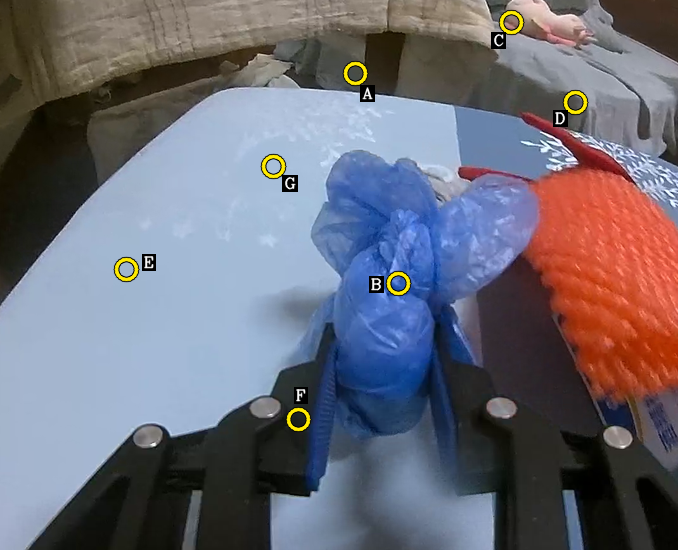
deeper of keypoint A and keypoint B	keypoint A
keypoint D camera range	0.65 m
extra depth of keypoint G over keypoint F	0.20 m
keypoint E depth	0.21 m
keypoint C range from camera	0.99 m
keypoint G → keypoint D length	0.71 m
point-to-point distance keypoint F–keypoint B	0.05 m
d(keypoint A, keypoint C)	0.66 m
